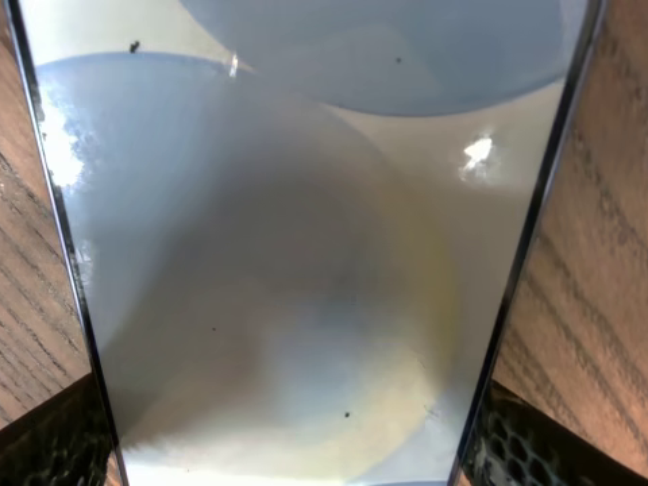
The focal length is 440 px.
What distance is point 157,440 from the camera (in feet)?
0.272

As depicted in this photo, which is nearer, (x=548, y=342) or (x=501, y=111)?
(x=501, y=111)

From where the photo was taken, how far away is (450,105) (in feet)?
0.196

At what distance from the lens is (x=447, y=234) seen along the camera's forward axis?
2.67 inches

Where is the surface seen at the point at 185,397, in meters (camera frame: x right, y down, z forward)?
(-0.025, 0.028, 0.078)

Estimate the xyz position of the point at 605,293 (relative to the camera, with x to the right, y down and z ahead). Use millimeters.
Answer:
(53, 10, 86)

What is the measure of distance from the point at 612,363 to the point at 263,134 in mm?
86

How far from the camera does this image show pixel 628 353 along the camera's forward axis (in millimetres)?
93

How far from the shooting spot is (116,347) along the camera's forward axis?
2.91 inches

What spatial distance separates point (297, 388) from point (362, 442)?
18 mm

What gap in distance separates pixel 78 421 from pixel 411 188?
7.0cm

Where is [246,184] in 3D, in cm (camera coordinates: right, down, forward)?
(-1.1, -0.9, 6.3)

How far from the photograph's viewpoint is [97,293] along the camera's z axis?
70 millimetres

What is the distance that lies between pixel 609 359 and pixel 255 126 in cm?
8.6

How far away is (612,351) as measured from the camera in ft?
0.303

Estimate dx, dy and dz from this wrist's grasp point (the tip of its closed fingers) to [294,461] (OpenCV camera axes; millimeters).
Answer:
(1, 10, -7)

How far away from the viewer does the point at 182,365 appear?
0.075m

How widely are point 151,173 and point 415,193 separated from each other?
0.038 m

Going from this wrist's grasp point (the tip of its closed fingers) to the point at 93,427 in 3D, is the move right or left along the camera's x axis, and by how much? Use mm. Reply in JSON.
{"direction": "left", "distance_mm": 37}

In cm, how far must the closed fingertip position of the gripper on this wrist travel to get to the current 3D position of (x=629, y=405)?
7.4

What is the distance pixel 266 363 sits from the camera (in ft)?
0.249

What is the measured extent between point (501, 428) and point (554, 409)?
0.026m

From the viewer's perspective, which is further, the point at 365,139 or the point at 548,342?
the point at 548,342
